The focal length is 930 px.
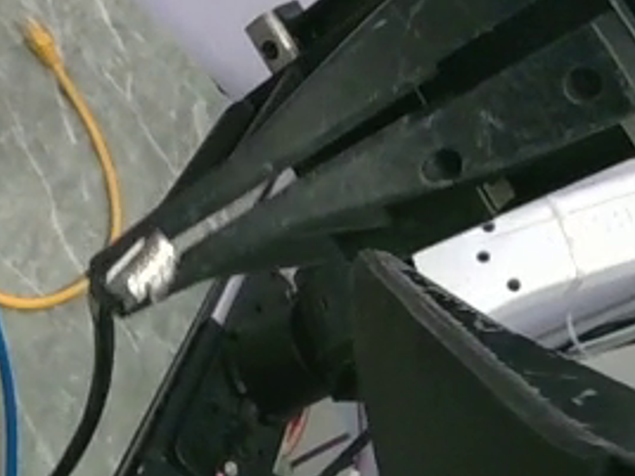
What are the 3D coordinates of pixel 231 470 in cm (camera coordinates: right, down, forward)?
(-5.2, 13.6, 55.7)

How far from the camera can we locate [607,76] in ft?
0.65

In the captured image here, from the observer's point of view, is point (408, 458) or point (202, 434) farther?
point (202, 434)

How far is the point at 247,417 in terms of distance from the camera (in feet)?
1.96

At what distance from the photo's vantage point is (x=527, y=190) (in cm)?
24.0

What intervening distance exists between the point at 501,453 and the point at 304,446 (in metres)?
0.57

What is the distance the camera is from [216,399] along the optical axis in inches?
23.09

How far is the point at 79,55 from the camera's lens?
65.9 centimetres

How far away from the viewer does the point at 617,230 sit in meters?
0.54

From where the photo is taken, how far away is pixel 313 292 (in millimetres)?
558

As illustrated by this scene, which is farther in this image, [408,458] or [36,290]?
[36,290]

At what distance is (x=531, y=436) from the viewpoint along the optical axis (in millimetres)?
83

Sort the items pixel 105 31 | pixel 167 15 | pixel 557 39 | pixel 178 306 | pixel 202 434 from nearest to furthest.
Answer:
pixel 557 39
pixel 202 434
pixel 178 306
pixel 105 31
pixel 167 15

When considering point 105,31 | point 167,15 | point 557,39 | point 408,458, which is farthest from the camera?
point 167,15

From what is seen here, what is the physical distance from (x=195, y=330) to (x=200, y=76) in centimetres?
25.0

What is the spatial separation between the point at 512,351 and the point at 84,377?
45.1 centimetres

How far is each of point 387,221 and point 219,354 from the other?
38.3 cm

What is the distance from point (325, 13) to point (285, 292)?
44.4 centimetres

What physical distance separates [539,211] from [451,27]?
350mm

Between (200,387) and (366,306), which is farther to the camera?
(200,387)

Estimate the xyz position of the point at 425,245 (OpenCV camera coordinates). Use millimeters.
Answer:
(27, 1, 250)

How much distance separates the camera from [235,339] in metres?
0.61

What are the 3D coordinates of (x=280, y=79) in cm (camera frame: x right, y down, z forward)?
(-1.0, -4.3, 25.2)
